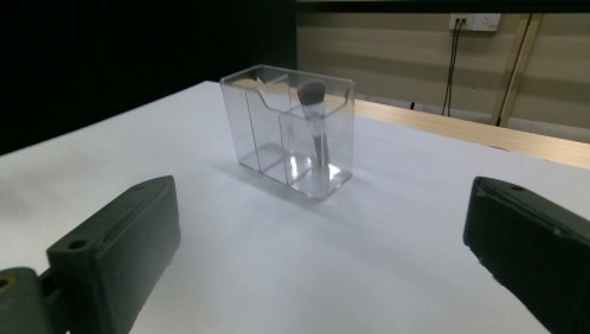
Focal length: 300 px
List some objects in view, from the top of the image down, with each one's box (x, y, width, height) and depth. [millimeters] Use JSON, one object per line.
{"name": "white power outlet", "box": [448, 13, 27, 18], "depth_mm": 1180}
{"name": "white power outlet", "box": [472, 14, 29, 18], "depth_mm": 1139}
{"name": "clear plastic organizer", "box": [220, 65, 135, 134], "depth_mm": 259}
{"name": "makeup brush", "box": [298, 79, 30, 88], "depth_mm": 218}

